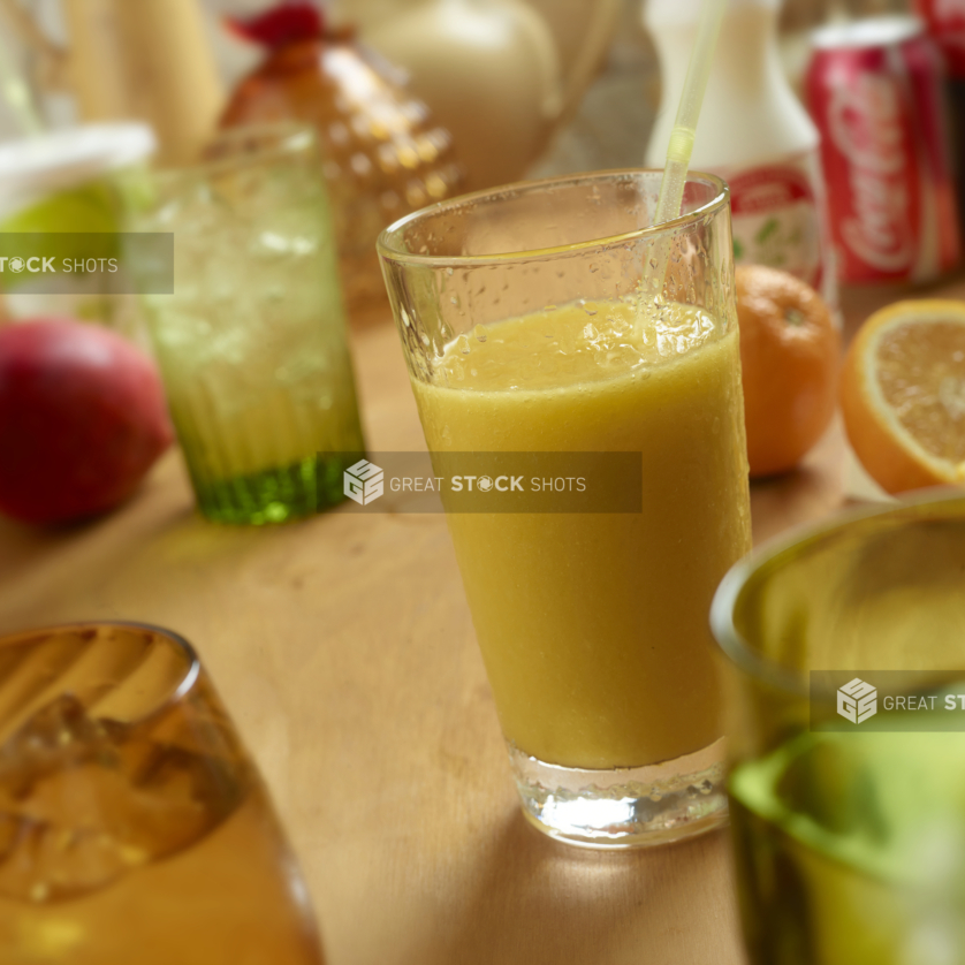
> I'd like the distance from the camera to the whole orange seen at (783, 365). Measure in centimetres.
The whole orange seen at (783, 365) sits about 68.9 cm away.
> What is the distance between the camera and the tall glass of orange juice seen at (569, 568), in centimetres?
Close to 52.6 cm.
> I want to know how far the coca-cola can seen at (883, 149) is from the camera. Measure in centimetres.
That's 84.3 cm.
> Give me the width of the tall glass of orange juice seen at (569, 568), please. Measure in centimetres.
Approximately 7.9 cm.
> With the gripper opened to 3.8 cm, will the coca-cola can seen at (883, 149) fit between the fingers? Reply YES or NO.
NO
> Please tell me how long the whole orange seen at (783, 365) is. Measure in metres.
0.068 m end to end.
